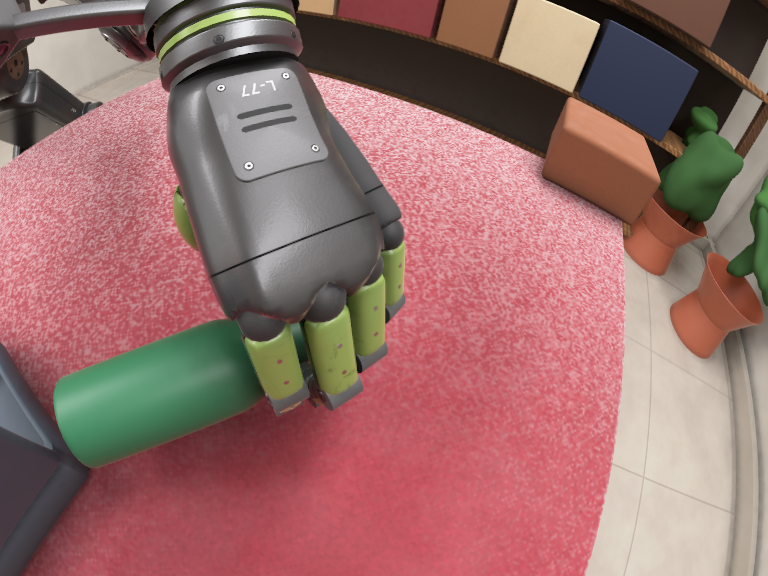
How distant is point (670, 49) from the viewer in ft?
4.217

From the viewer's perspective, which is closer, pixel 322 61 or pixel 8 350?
pixel 8 350

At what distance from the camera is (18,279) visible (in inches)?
9.60

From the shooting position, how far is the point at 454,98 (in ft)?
6.993

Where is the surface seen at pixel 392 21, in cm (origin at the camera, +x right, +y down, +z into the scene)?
(4.1, -129.7, 150.8)

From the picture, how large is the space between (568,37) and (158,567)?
6.117 feet

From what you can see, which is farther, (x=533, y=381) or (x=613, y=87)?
(x=613, y=87)

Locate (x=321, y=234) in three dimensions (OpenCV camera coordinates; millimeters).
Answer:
(-20, -17, 116)

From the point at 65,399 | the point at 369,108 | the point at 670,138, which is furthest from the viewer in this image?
the point at 670,138

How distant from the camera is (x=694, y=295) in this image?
139.0cm

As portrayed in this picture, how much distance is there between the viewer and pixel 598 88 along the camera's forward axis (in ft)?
4.244

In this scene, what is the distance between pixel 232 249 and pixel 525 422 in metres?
0.239

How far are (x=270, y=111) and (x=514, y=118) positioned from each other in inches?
91.19

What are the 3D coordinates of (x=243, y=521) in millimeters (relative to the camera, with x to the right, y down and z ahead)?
(-83, 138, 182)

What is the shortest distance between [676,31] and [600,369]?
1720mm

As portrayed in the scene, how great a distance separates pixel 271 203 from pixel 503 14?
5.695 ft

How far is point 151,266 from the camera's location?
0.937 ft

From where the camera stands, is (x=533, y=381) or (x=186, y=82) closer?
(x=186, y=82)

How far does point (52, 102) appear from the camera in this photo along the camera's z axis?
52.0 cm

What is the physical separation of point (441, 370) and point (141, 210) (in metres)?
0.330

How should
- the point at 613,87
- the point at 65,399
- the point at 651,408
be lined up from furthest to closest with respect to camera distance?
the point at 613,87
the point at 651,408
the point at 65,399

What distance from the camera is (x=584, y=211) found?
0.460 meters

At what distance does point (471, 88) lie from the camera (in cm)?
203.6
